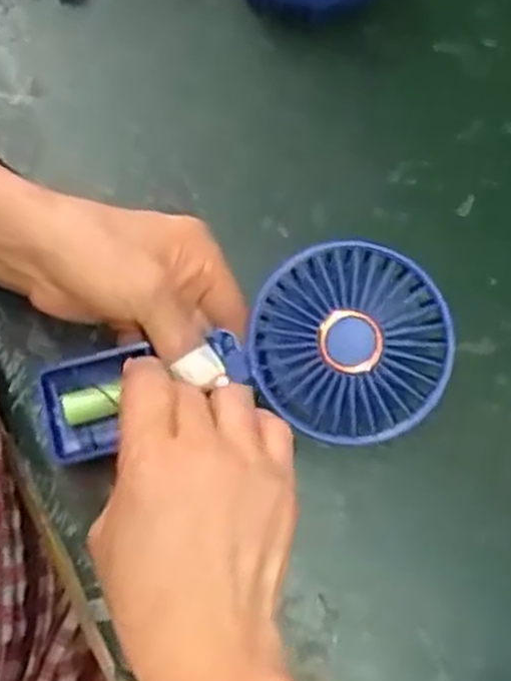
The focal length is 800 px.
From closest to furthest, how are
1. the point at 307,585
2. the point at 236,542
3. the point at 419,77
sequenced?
1. the point at 236,542
2. the point at 307,585
3. the point at 419,77

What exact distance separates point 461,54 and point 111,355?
10.36 inches

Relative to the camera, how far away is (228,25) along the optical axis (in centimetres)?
45.2

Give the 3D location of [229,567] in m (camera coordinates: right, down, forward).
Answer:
(-0.009, 0.079, 0.288)

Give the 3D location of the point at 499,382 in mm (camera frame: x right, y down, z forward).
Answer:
(123, 20, 412)

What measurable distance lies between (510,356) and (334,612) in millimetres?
155

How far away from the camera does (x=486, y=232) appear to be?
1.432 ft

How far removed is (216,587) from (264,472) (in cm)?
4.5

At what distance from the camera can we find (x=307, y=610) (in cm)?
38.8

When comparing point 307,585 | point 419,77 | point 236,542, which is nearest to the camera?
point 236,542

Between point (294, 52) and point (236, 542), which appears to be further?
point (294, 52)

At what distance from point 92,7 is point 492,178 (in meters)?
0.25

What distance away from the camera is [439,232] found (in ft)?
1.43

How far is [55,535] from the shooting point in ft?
1.29

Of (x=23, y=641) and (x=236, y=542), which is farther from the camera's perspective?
(x=23, y=641)

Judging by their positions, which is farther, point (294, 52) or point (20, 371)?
point (294, 52)

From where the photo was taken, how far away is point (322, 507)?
397 mm

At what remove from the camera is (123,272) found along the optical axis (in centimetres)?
33.5

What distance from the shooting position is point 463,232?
0.43 meters

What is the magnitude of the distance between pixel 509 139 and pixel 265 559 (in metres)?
0.28

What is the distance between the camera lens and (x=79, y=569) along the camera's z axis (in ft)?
1.28

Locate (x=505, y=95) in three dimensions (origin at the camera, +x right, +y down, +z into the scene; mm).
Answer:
(141, -139, 452)

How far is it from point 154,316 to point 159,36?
20.4 cm
